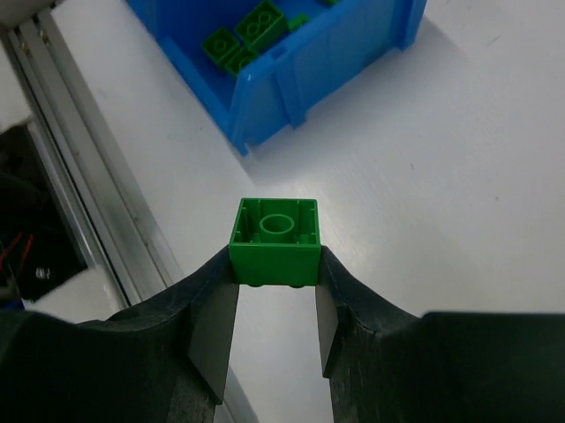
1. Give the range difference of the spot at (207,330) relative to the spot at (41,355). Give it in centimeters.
~5.4 cm
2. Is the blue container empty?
No, the blue container has some green blocks in it.
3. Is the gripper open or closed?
Closed on a green block
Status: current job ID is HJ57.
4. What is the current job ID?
HJ57
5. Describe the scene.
Two dark gripper fingers hold a green toy brick above a pale, smooth surface. A blue container with more green bricks sits at the top of the view, and a metallic rail runs along the left side.
